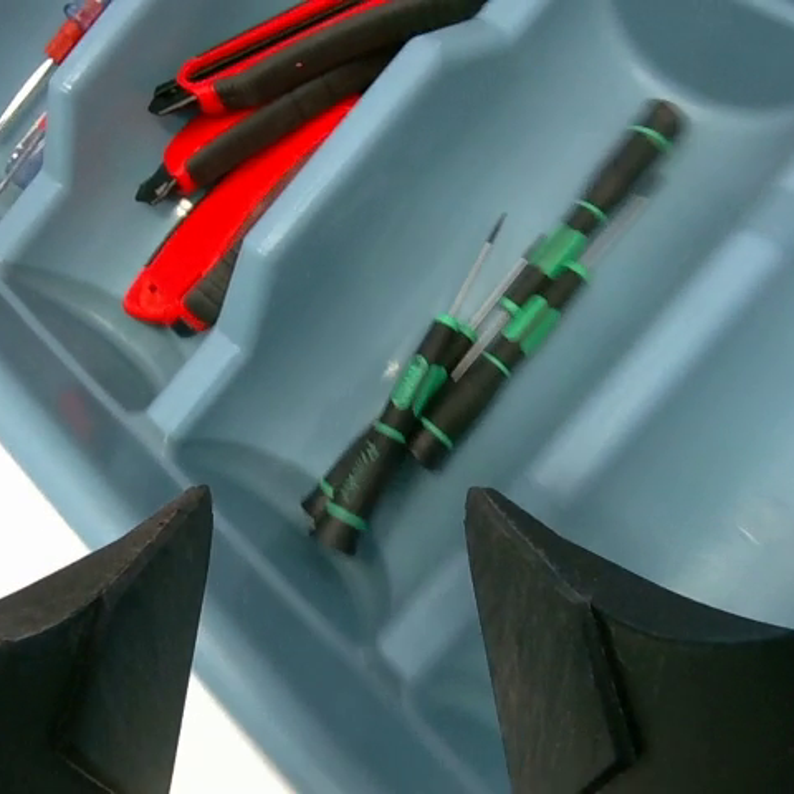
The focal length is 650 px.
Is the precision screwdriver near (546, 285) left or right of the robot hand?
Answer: right
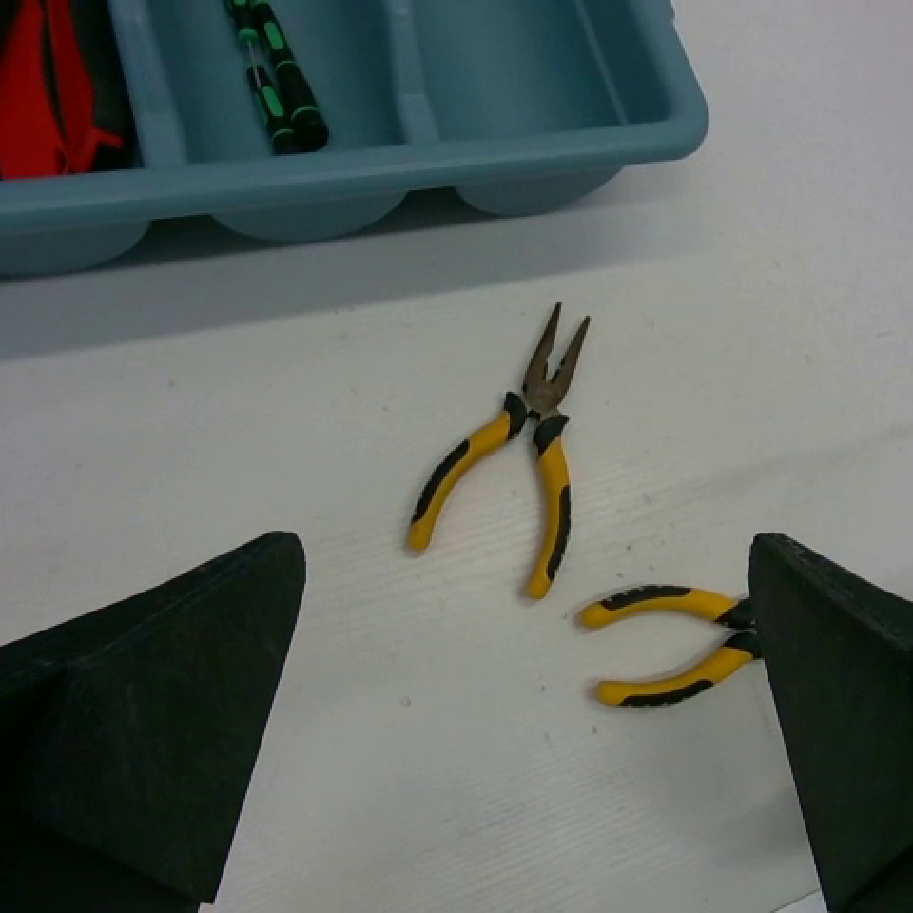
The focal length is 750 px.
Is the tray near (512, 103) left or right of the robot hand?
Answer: left
